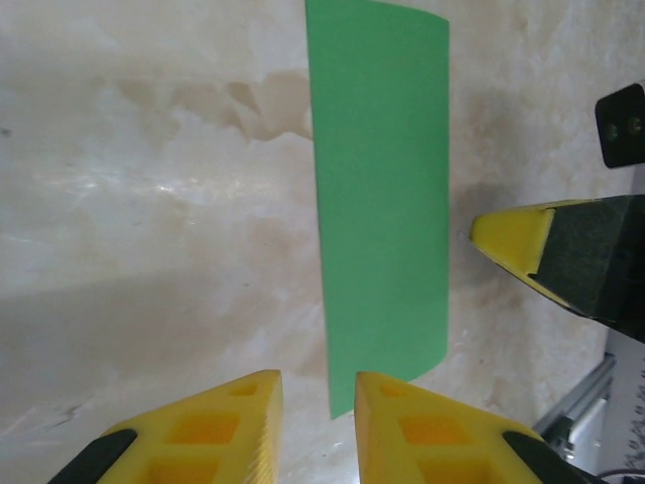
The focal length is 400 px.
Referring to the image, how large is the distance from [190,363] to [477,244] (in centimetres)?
15.8

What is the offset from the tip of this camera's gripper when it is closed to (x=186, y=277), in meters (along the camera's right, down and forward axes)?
(-0.046, -0.023, 0.046)

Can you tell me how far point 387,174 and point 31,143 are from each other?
14.8cm

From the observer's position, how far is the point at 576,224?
186mm

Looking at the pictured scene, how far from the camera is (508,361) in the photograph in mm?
344

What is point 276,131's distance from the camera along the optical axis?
155 mm

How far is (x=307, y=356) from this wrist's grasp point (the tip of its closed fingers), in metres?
0.092

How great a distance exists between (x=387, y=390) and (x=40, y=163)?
0.107 m

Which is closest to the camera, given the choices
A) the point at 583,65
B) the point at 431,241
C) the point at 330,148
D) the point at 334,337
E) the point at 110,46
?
the point at 110,46

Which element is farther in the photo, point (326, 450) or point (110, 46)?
point (326, 450)

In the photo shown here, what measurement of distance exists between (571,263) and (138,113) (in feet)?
0.643

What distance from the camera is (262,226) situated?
15.8 cm

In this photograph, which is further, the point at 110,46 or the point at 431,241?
the point at 431,241

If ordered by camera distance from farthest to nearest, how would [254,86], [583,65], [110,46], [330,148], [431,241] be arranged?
[583,65] > [431,241] > [330,148] > [254,86] > [110,46]

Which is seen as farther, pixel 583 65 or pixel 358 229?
pixel 583 65

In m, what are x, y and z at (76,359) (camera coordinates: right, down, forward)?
(-0.074, 0.035, 0.121)

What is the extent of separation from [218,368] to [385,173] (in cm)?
12.1

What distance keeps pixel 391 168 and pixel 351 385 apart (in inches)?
4.51

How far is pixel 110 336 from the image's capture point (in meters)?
0.126

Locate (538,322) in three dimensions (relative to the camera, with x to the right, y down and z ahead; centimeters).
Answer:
(21.5, 7.4, 37.9)

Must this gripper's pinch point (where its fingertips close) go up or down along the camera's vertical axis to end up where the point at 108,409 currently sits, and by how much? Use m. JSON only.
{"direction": "down", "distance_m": 0.020}

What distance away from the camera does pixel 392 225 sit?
210 millimetres

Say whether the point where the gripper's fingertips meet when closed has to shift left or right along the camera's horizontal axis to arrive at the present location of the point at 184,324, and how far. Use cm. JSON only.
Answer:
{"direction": "left", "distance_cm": 4.8}

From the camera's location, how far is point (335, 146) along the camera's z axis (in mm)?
176

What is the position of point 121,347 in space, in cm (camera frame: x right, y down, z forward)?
(-6.4, 3.3, 12.9)

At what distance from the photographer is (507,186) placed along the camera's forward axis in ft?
0.957

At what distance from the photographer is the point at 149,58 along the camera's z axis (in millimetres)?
121
